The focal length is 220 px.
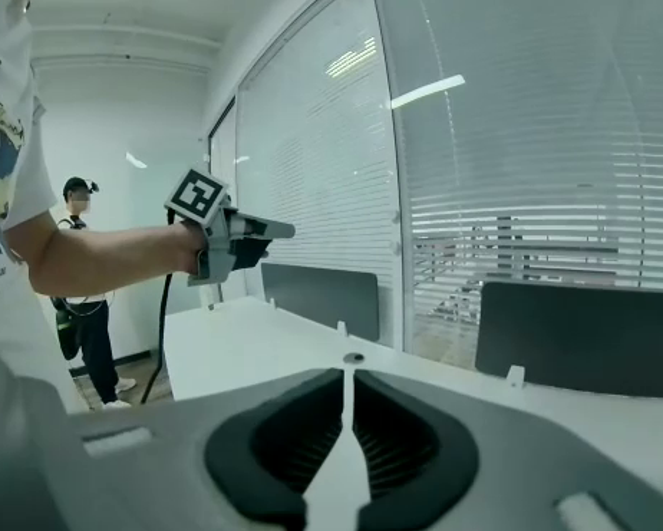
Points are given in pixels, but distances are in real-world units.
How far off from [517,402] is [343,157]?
2.858ft

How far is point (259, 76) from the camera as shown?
3.767 ft

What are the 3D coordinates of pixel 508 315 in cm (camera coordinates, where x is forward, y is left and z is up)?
(38.2, -38.6, -11.2)

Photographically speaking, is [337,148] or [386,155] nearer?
[386,155]

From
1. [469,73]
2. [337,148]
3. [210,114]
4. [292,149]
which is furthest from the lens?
[210,114]

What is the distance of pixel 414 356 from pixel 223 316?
3.120 feet

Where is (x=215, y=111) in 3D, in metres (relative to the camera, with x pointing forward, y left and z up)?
(1.830, 1.223, 1.581)

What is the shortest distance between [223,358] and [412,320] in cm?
63.0

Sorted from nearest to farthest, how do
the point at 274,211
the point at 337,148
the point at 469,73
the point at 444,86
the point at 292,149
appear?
the point at 469,73 < the point at 444,86 < the point at 337,148 < the point at 292,149 < the point at 274,211

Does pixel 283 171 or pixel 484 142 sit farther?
pixel 283 171

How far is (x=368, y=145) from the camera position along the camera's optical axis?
64.9cm

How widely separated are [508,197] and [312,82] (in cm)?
92.6

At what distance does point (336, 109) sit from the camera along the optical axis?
721mm

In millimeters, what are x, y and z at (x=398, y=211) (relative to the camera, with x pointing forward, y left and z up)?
(593, -191, 155)

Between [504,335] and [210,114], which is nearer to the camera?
[504,335]

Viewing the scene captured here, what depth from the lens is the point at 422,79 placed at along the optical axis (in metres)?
0.475

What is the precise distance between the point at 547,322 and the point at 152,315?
2944 millimetres

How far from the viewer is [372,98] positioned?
0.604 meters

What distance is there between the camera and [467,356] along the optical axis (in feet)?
1.584

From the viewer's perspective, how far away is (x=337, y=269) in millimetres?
771

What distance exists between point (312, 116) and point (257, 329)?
3.089 feet

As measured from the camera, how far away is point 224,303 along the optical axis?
1304 mm

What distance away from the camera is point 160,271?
268 millimetres
